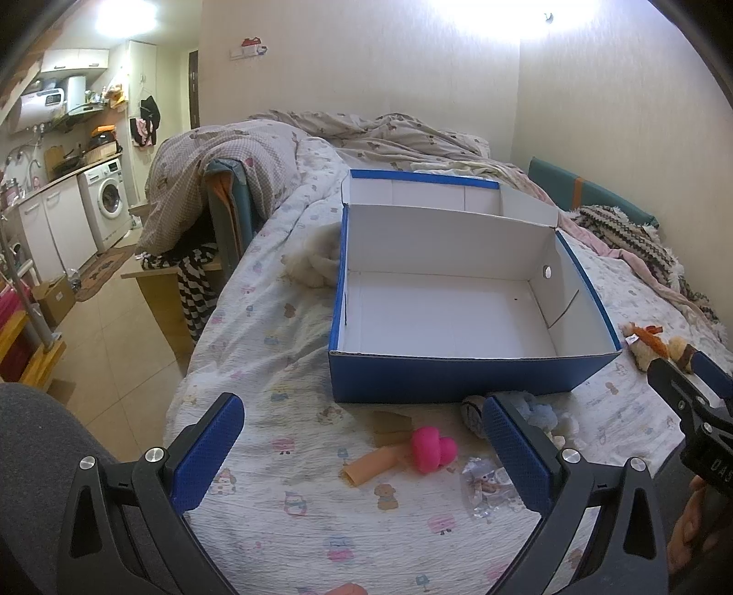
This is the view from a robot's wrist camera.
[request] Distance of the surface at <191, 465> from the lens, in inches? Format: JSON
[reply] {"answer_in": 2.5}
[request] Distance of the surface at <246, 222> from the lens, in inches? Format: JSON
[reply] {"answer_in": 22.7}
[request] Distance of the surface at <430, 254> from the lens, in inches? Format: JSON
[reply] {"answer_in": 16.7}
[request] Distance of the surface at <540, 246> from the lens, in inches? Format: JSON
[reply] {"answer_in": 15.5}
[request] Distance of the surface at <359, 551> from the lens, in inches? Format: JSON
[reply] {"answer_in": 6.8}
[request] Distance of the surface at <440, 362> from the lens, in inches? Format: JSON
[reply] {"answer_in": 8.9}
